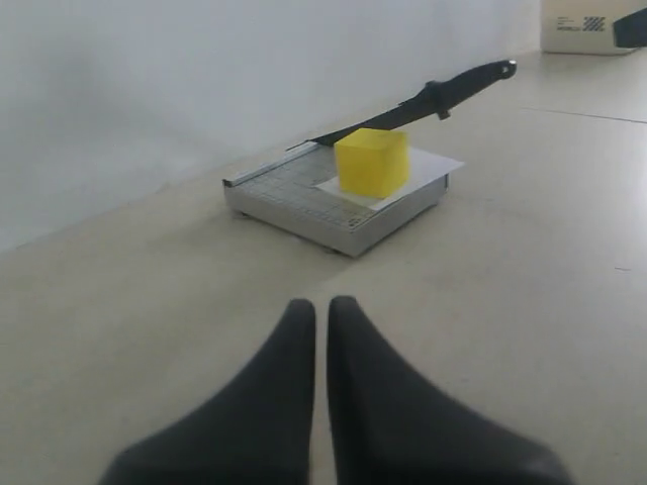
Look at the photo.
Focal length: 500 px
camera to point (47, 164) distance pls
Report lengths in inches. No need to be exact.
25
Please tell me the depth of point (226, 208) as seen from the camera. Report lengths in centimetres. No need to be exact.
68
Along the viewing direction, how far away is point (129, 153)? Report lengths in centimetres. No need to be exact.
71
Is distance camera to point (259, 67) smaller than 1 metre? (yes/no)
Yes
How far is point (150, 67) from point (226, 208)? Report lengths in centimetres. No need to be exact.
22
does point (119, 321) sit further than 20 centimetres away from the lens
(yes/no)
Yes
